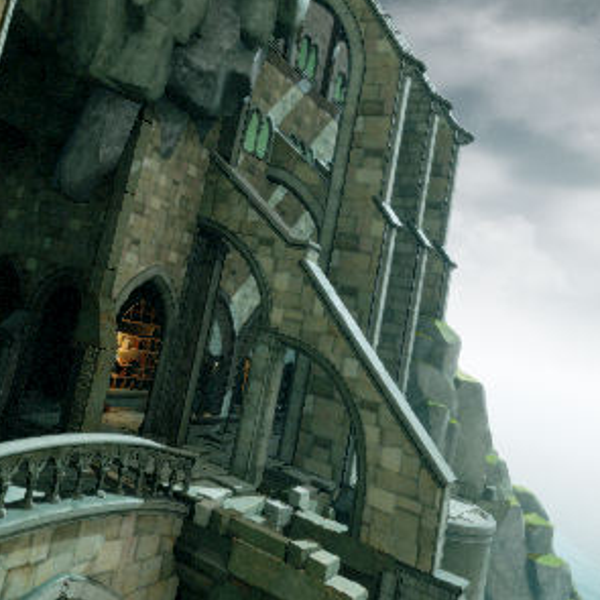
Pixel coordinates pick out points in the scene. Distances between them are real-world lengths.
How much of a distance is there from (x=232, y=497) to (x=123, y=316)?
8157 mm

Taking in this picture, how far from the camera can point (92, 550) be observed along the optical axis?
14465mm

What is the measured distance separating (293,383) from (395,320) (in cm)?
568

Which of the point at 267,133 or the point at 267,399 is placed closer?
the point at 267,399

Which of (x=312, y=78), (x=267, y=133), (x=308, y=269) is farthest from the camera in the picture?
(x=312, y=78)

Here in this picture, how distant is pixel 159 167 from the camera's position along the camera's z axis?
20727mm

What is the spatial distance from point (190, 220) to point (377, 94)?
356 inches

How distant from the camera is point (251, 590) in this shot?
16.6 metres

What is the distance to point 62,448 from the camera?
13.3 meters

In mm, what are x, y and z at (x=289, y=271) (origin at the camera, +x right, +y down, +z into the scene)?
(-410, -1018, 21464)

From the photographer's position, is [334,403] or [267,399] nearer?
[267,399]

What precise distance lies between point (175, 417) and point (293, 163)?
36.2 ft

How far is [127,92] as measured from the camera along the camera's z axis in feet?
61.8

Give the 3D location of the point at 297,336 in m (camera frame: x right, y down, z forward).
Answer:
(-0.19, 1.00, 21.12)

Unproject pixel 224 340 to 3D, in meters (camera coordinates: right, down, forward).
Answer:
(-3.08, 1.49, 26.45)

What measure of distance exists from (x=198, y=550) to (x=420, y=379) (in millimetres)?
15527

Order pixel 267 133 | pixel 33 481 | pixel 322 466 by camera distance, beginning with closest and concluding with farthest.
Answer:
pixel 33 481, pixel 322 466, pixel 267 133

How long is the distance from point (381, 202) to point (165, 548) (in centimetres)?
1394

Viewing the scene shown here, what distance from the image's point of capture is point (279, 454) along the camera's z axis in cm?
2553

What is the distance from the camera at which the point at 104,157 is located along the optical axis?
63.8ft

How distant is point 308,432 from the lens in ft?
82.8

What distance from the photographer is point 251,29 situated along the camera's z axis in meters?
20.1

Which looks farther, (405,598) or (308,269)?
(308,269)
